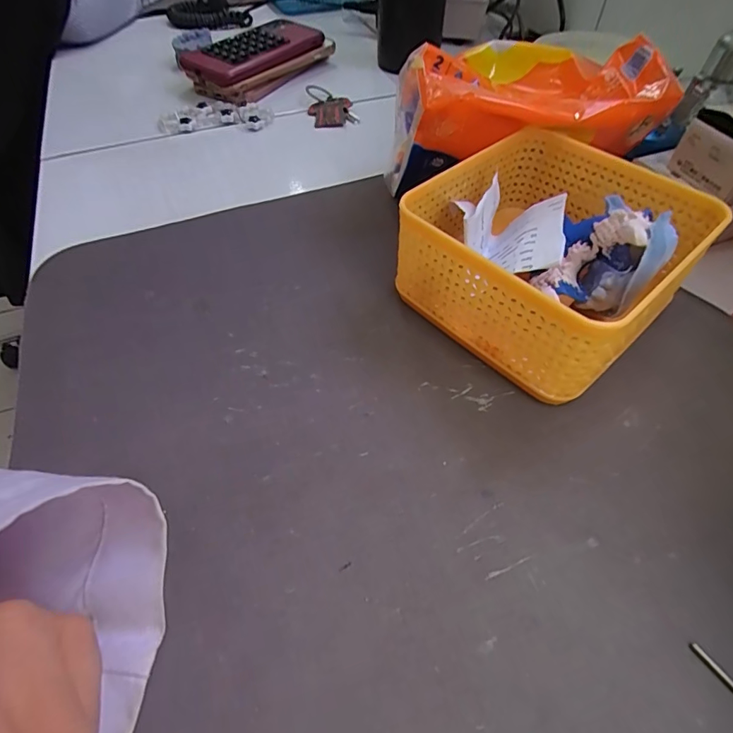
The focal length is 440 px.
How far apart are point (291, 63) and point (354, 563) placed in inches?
19.64

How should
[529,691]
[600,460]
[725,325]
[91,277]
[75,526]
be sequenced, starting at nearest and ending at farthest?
[529,691] → [75,526] → [600,460] → [725,325] → [91,277]

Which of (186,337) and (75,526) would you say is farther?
(186,337)

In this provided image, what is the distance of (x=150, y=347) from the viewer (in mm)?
262

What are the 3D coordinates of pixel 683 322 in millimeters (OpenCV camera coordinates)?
(186, -26, 260)

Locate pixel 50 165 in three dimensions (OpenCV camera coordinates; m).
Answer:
(-0.279, -0.177, 0.392)

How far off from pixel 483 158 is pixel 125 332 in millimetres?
240

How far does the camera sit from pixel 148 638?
6.66 inches

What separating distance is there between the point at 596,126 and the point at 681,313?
0.127 m

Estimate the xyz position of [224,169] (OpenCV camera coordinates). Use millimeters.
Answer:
(-148, -207, 464)

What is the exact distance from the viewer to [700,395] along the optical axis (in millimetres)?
236

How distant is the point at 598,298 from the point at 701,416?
0.262ft

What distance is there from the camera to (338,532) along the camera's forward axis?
197 mm

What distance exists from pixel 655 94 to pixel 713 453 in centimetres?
21.5

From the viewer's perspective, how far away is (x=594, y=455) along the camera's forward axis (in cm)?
21.7

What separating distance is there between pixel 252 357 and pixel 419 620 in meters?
0.158

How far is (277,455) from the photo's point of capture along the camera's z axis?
215 millimetres

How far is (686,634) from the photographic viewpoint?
0.171 meters

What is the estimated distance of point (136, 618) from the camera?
17.1 cm

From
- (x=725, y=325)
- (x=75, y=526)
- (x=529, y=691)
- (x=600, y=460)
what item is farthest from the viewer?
(x=725, y=325)

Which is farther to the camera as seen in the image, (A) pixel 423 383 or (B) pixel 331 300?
(B) pixel 331 300

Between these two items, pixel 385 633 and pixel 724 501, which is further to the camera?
pixel 724 501

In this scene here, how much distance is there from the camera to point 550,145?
0.926ft
